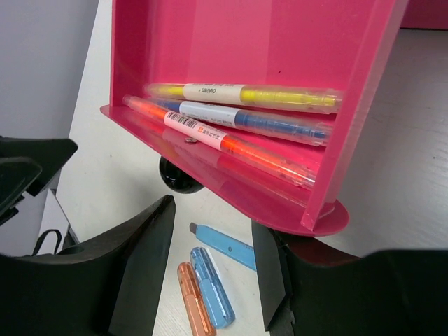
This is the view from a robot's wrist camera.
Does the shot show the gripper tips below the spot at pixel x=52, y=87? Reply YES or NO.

YES.

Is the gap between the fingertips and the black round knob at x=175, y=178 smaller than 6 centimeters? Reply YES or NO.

YES

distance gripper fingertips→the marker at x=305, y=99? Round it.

It measures 0.07 meters.

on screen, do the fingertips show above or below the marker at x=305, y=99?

The fingertips appear below the marker at x=305, y=99 in the photo.

